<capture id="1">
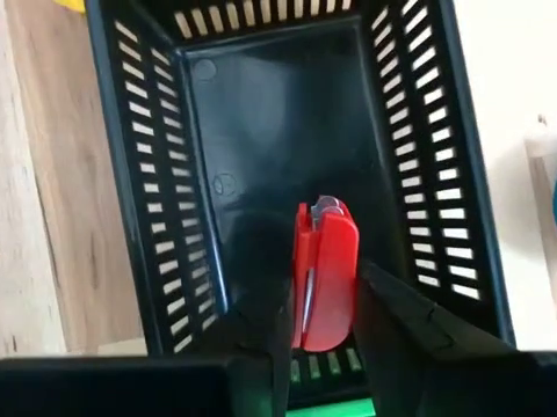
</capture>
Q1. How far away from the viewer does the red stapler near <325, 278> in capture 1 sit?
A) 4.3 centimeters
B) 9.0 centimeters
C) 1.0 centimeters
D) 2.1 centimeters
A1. B

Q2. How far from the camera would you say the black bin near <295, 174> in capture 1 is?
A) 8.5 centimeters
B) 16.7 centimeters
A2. B

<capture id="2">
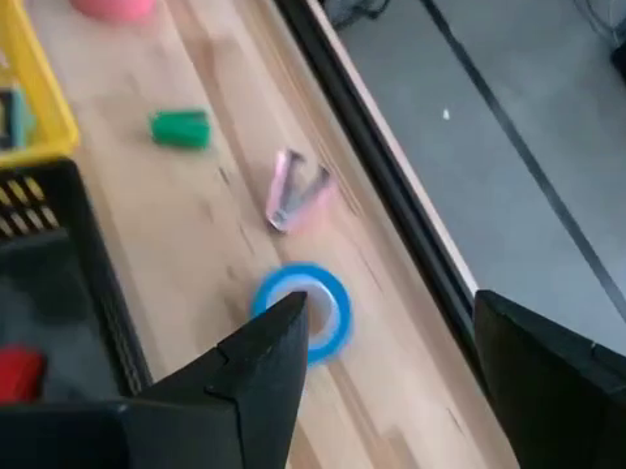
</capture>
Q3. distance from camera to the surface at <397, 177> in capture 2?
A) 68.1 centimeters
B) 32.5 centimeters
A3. B

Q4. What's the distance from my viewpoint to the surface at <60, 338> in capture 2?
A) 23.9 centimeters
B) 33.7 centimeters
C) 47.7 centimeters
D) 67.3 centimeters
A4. A

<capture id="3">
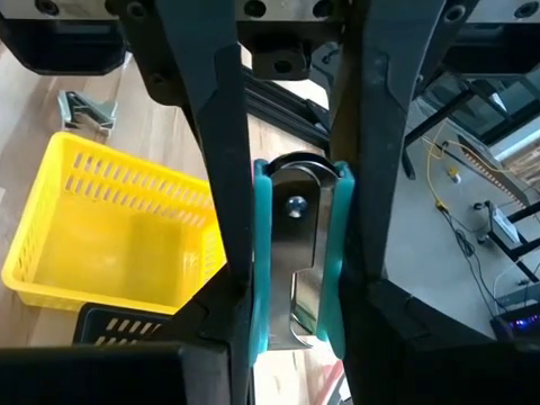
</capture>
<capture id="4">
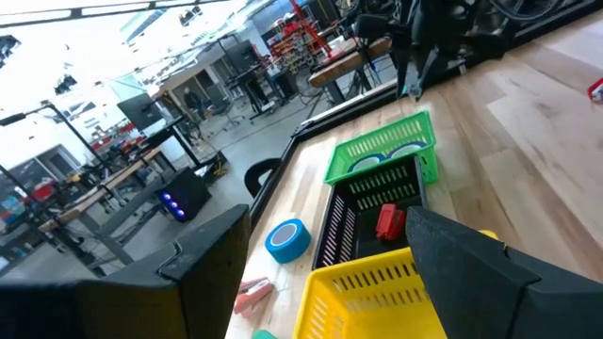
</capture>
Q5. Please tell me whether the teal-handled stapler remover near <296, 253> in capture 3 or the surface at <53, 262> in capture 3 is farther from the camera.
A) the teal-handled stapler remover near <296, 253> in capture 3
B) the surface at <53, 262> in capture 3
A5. B

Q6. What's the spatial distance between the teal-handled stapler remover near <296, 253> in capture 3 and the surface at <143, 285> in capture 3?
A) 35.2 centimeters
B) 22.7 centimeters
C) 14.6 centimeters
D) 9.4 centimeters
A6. B

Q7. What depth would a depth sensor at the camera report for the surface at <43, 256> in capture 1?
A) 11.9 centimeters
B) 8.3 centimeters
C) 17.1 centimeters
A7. C

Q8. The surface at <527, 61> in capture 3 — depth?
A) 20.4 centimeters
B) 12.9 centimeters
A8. B

